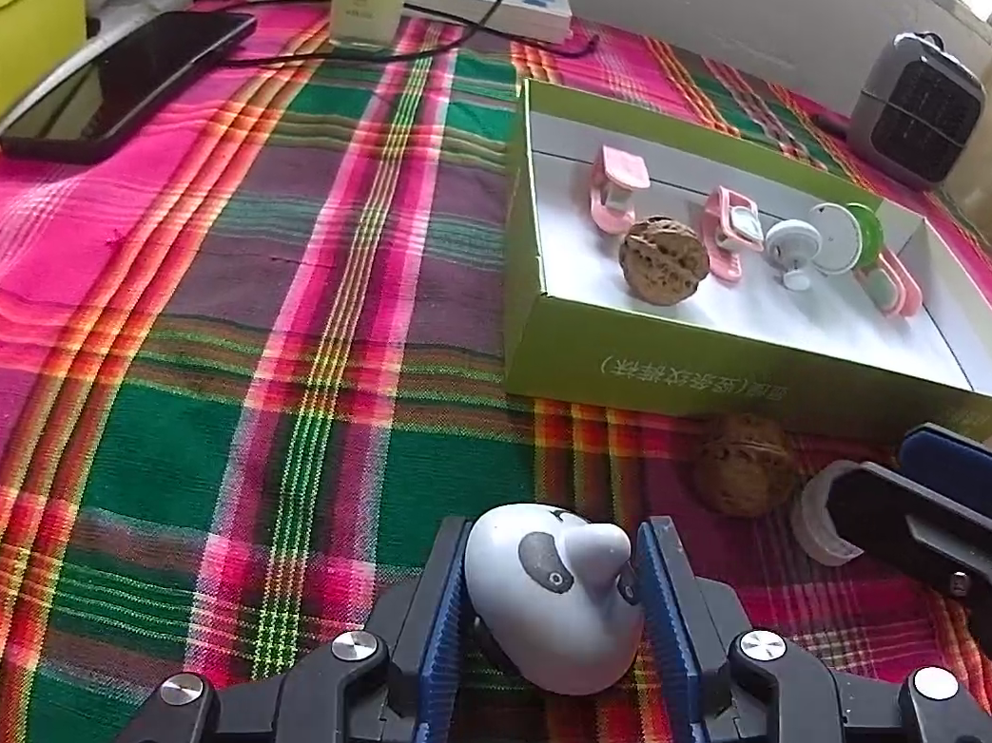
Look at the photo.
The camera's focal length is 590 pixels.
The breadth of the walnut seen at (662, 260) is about 0.030 metres.
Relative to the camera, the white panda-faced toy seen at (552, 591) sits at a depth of 0.102 metres.
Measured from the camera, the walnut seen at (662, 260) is 0.185 metres away.
